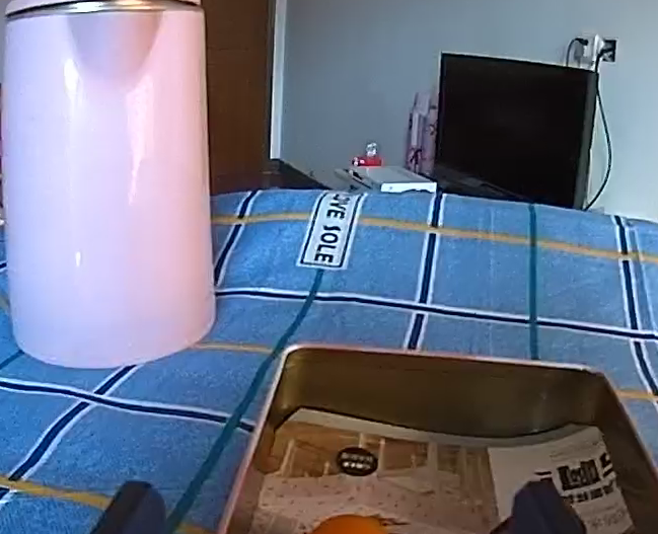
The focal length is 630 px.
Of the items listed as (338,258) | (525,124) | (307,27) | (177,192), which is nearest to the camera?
(177,192)

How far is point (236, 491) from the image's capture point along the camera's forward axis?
7.08 inches

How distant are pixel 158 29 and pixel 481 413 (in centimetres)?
25.5

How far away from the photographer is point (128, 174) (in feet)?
1.052

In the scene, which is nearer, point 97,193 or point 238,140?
point 97,193

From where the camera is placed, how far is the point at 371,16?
10.024 feet

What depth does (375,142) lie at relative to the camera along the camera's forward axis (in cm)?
315.3

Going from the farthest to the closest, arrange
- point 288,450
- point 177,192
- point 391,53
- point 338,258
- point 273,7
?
point 273,7
point 391,53
point 338,258
point 177,192
point 288,450

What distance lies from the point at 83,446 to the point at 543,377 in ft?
0.704

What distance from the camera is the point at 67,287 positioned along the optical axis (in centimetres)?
32.8

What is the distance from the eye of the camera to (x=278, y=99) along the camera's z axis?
4492mm

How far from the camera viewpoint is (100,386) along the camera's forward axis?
1.039 feet

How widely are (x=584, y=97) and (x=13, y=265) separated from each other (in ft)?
5.151

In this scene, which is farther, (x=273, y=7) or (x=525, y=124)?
(x=273, y=7)

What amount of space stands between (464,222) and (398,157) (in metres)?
2.518

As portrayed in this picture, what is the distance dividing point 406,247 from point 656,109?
1417mm

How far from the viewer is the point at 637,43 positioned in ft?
5.052

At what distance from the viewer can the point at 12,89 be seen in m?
0.302

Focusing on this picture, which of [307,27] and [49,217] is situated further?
[307,27]

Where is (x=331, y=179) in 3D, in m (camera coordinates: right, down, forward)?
(0.011, -0.530, 3.742)

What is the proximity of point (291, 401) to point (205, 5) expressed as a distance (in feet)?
14.193

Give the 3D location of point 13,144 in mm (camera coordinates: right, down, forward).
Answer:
(-175, -72, 310)

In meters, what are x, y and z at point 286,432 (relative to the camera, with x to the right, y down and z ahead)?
(-0.020, 0.076, 0.277)
